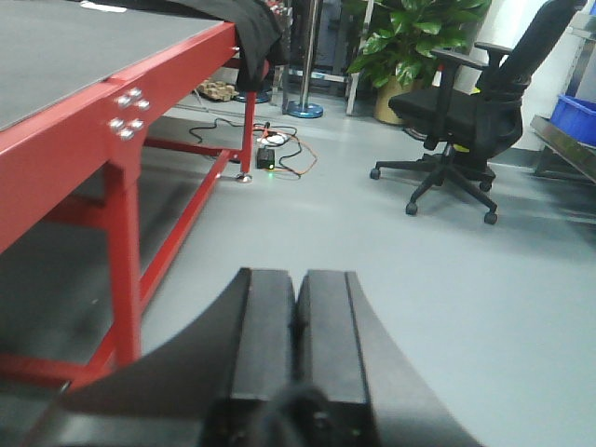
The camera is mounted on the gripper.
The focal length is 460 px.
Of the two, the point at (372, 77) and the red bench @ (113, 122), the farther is the point at (372, 77).
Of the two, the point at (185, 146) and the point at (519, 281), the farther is the point at (185, 146).
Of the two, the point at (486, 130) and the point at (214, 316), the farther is the point at (486, 130).
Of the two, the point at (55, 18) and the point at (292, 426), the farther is the point at (55, 18).
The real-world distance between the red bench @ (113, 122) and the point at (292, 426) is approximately 0.65 m.
